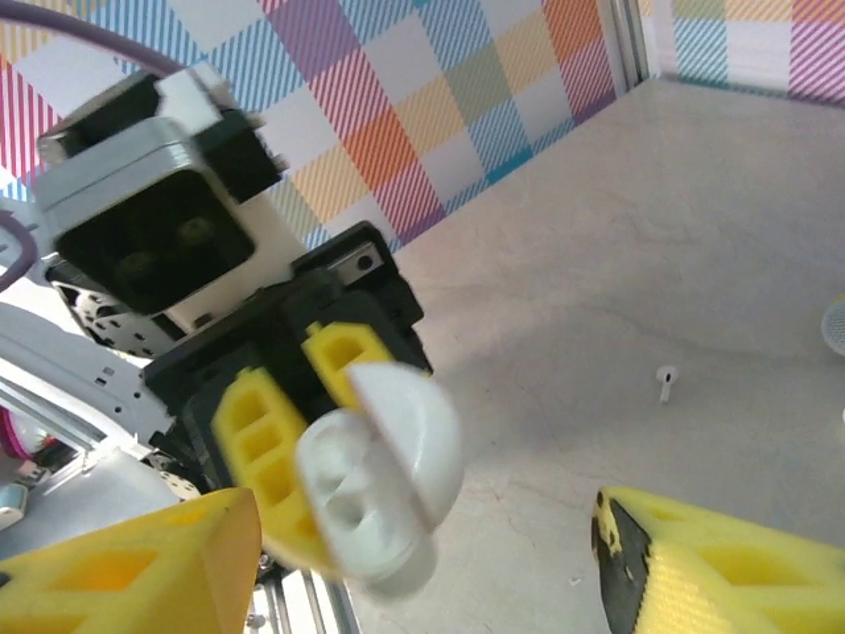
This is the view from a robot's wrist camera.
How far left or right should I steer the arm to line up with the case at (376, 495)? In centimeters, please.
1.1 centimeters to the left
How far in the gripper's pointing direction does the case at (376, 495) lie beyond the fingertips? In centimeters, please.
2.1 centimeters
